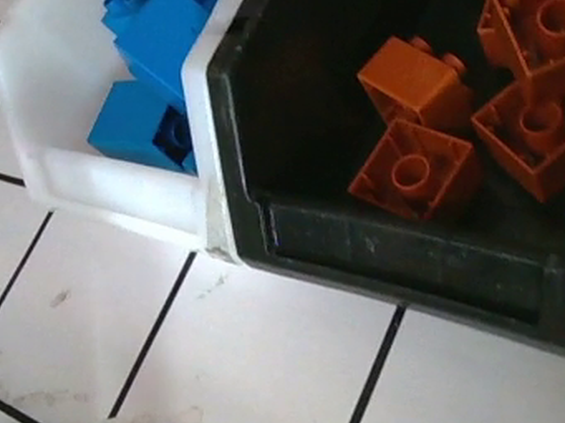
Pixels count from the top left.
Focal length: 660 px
Point (544, 93) and point (25, 311) differ in depth, and the closer of them is point (544, 93).
The image puts point (209, 223) at a depth of 22 cm.
Point (340, 312) lies at roughly 23 cm from the camera.
distance from point (544, 93) to point (471, 5) is roughly 8 cm
From the lens, point (380, 42) is about 25 cm away.
The depth of point (471, 5) is 26 cm.
The Euclidean distance from point (25, 311) to point (380, 42) measures 20 cm.
